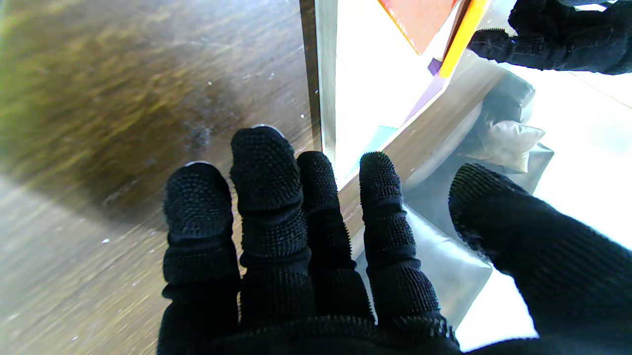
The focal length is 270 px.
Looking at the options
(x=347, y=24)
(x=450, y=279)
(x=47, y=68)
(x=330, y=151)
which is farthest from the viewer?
(x=450, y=279)

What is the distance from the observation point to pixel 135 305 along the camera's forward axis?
12.2 centimetres

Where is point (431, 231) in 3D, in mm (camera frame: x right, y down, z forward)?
(195, 102, 484)

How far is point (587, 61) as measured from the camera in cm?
17.1

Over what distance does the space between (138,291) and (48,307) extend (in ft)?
0.107

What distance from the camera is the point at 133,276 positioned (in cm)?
11.0

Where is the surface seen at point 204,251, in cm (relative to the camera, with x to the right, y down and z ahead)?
(-3.3, 2.2, 7.6)

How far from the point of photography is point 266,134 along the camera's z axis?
0.225 ft

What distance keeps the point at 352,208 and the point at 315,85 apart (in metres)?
0.239

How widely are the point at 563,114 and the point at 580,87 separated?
0.138 m

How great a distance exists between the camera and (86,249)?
0.280ft

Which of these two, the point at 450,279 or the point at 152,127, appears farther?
the point at 450,279

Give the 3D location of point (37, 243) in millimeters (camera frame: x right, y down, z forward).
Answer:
(-78, 19, 73)

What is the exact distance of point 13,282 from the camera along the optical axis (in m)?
0.074

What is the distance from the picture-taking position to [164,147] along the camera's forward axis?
0.085m

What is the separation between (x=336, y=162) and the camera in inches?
6.91

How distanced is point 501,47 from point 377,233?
0.172 m

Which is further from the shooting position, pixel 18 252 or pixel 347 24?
pixel 347 24

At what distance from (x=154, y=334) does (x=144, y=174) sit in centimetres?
11.9

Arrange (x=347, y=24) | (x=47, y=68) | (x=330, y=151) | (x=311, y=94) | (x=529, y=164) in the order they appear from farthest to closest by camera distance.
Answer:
(x=529, y=164) → (x=330, y=151) → (x=311, y=94) → (x=347, y=24) → (x=47, y=68)

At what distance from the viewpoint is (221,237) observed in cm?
7.8

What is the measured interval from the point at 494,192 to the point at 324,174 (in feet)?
0.197

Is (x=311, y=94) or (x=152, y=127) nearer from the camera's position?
(x=152, y=127)
